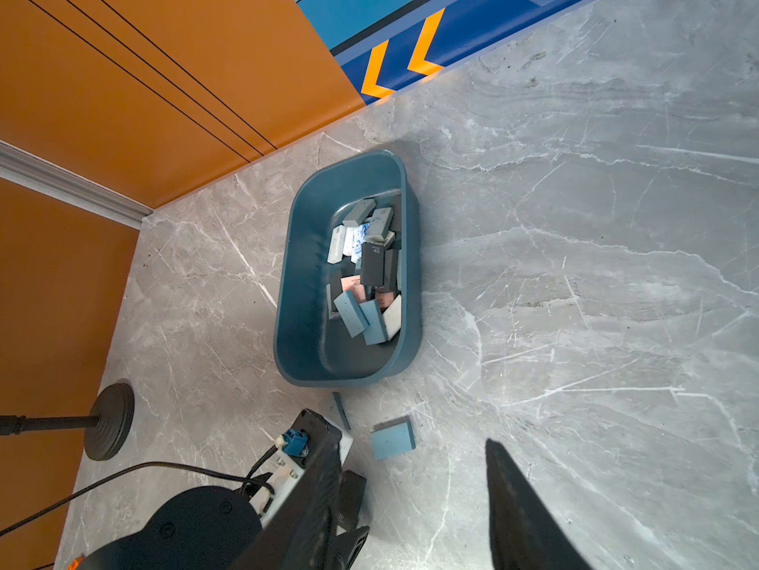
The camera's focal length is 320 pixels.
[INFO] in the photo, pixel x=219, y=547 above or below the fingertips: below
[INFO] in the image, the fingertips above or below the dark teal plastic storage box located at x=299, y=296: below
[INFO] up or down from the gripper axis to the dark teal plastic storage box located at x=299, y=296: down
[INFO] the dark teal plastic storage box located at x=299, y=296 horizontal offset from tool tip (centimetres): 14.1 to the left
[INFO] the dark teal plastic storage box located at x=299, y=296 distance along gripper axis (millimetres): 276
